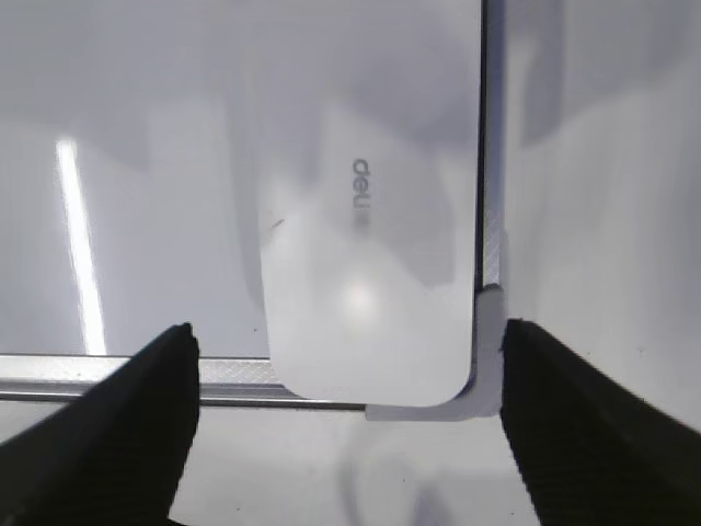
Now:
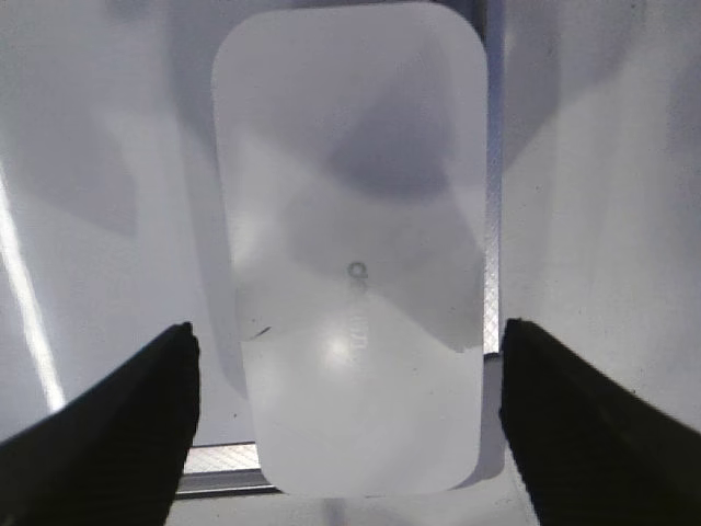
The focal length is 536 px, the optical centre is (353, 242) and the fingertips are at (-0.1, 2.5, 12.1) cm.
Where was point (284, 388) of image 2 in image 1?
[294, 283]
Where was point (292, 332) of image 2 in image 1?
[302, 224]
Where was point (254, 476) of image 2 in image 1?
[276, 390]
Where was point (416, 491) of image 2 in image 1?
[412, 403]
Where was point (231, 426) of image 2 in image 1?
[251, 340]
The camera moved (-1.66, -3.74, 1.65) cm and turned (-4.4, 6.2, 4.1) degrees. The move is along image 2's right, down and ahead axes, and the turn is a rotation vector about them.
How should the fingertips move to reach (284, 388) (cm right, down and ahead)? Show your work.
In image 1: (294, 283)
Lens distortion: small
With the camera's turn undone = (294, 283) rotated by (4.4, -6.2, -4.1) degrees = (236, 248)
Shift in y = 248 − 388 = -140 px
Pixels from centre = 248 − 242 = 6 px
Depth = (focal length × move down − pixels from centre × move ahead) / shift = (536 × (-3.74) − 6 × 1.65) / (-140) = (-2004.64 − 9.9) / (-140) = -2014.54 / (-140) = 14.4 cm
Right of the camera = (x − centre x) × depth / focal length = (284 − 353) × 14.4 / 536 = -1.9 cm
Down from the camera = (y − centre y) × depth / focal length = (388 − 242) × 14.4 / 536 = 3.9 cm
Offset = (right, down, depth) − fingertips = (-1.9, 3.9, 14.4) − (-0.1, 2.5, 12.1) = (-1.8, 1.4, 2.3) cm
Between the fingers? no
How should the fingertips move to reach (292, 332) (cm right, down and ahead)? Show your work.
In image 1: (302, 224)
Lens distortion: small
With the camera's turn undone = (302, 224) rotated by (4.4, -6.2, -4.1) degrees = (240, 188)
Shift in y = 188 − 332 = -144 px
Pixels from centre = 188 − 242 = -54 px
Depth = (focal length × move down − pixels from centre × move ahead) / shift = (536 × (-3.74) − (-54) × 1.65) / (-144) = (-2004.64 − (-89.1)) / (-144) = -1915.54 / (-144) = 13.3 cm
Right of the camera = (x − centre x) × depth / focal length = (292 − 353) × 13.3 / 536 = -1.5 cm
Down from the camera = (y − centre y) × depth / focal length = (332 − 242) × 13.3 / 536 = 2.2 cm
Offset = (right, down, depth) − fingertips = (-1.5, 2.2, 13.3) − (-0.1, 2.5, 12.1) = (-1.4, -0.3, 1.2) cm
Between the fingers? maybe
